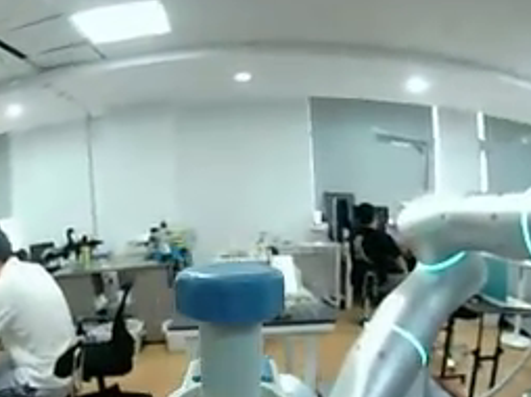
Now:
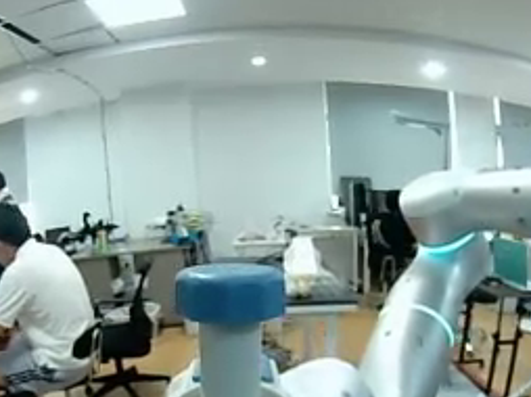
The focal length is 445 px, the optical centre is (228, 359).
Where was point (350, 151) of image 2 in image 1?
[333, 167]
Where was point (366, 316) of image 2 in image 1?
[347, 333]
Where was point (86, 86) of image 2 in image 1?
[72, 102]
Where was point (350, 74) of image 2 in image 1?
[334, 89]
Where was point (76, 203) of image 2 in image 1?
[60, 219]
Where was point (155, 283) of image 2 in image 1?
[138, 299]
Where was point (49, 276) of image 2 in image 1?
[31, 295]
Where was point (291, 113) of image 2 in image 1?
[275, 129]
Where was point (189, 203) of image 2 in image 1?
[172, 220]
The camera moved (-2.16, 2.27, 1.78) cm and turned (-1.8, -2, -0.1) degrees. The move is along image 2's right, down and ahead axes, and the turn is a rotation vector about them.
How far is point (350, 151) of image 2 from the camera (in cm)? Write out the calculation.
Same point in image 1: (333, 167)
Lens distortion: too large to triangulate
Depth ~ 474.8 cm
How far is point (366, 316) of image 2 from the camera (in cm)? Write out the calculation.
Same point in image 1: (347, 333)
Lens distortion: too large to triangulate
Depth ~ 403.9 cm
